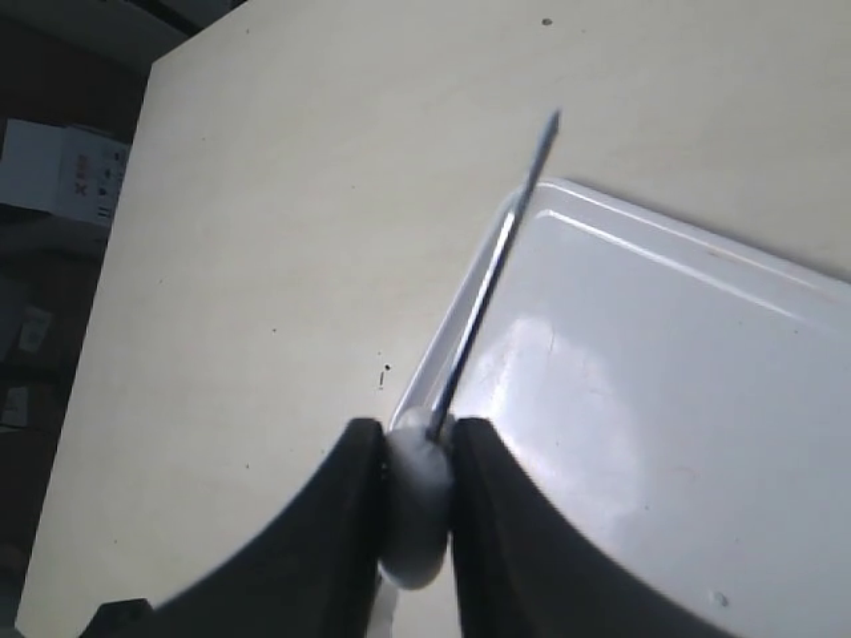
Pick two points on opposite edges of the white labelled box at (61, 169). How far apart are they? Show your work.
Actual size: about 19.6 cm
Edges: (51, 214), (71, 126)
Apparent size = sqrt((71 - 51)^2 + (214 - 126)^2) = 90 px
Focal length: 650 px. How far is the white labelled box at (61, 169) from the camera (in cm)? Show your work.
Depth = focal length * actual size / apparent size = 650 * 19.6 / 90 = 141.6 cm
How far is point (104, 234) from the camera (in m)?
1.481
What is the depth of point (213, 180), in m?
0.670
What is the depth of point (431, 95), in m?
0.460
